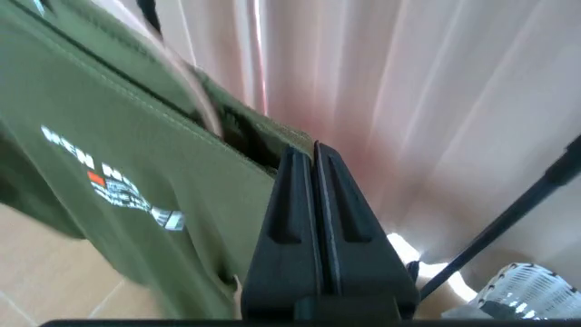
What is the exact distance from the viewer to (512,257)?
0.611 m

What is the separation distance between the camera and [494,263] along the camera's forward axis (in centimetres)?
65.9

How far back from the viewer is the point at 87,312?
0.913 meters
